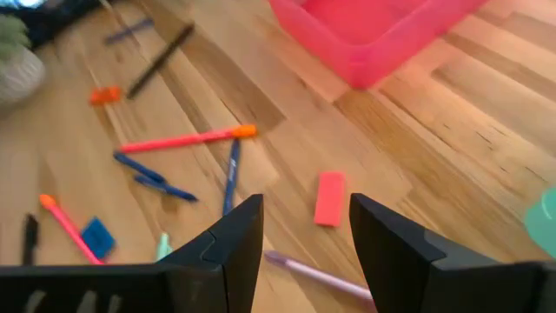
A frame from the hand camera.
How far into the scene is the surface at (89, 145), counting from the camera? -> Close to 0.365 metres.
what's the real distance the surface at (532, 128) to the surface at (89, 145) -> ~0.484 metres
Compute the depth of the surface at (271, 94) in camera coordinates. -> 0.325 metres from the camera.
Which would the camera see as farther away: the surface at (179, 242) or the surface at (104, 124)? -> The surface at (104, 124) is deeper.
